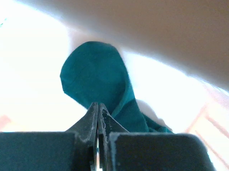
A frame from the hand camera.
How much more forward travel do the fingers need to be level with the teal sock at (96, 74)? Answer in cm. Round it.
About 4 centimeters
